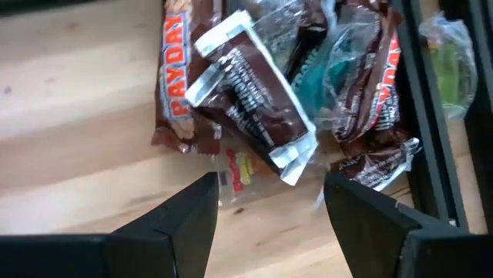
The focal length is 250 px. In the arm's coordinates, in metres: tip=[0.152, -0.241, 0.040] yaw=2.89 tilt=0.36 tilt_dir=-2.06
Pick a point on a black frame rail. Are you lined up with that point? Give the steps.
Black frame rail: at (480, 114)
Spot straight below the gripper: (263, 169)
Error right in the image: about 0.157 m
Error up in the image: about 0.035 m
Image right, in the arm's axes = (cos(yaw), sin(yaw)) = (cos(2.89), sin(2.89)) = (-0.969, 0.249)
Image up, in the arm's axes = (-sin(yaw), cos(yaw)) = (-0.249, -0.969)
Move = error right * image right + error up * image up = 0.157 * (-0.969, 0.249) + 0.035 * (-0.249, -0.969) = (-0.161, 0.005) m
Goal = tip + move = (0.152, -0.241) + (-0.161, 0.005) = (-0.009, -0.236) m
Distance to move = sqrt((-0.161)^2 + 0.005^2) = 0.161 m
Lined up (within 0.02 m)? 0.161 >= 0.02, so no
